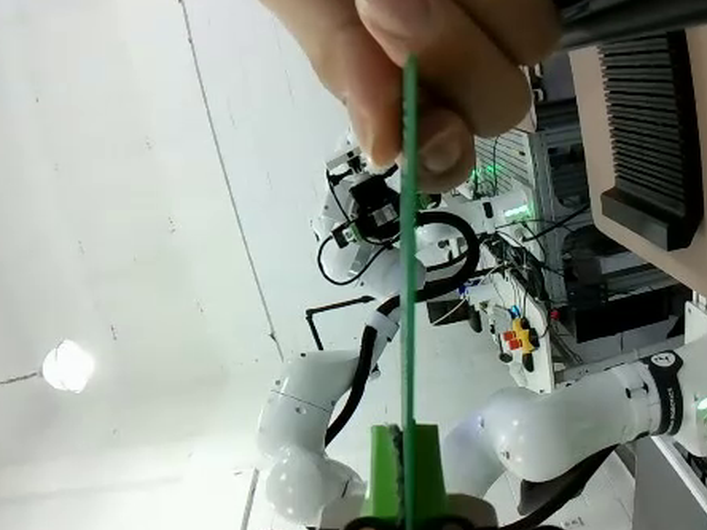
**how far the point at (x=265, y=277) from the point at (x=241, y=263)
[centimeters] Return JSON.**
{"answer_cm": 26.1}

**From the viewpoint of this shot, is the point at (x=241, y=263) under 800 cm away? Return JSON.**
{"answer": true}

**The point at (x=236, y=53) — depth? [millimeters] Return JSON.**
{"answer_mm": 4681}

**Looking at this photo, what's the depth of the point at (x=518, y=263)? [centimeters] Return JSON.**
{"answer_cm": 210.5}

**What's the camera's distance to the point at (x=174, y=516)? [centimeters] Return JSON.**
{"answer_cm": 366.9}

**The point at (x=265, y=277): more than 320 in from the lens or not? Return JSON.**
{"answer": false}

